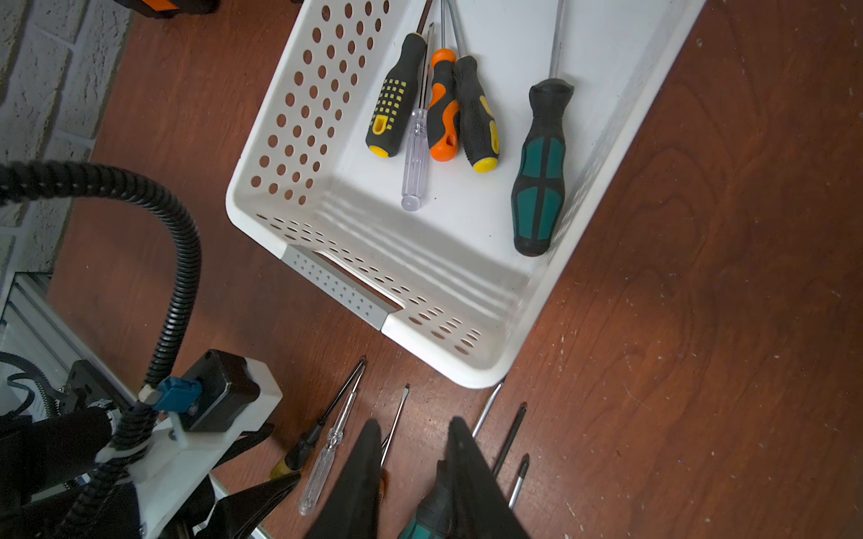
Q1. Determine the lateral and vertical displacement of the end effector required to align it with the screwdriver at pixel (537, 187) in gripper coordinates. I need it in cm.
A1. right: 7.7 cm / up: 4.2 cm

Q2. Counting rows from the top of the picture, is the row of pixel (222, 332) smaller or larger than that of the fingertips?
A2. smaller

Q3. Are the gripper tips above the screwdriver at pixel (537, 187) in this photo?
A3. no

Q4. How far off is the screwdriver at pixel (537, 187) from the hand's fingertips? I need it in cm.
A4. 15.2 cm

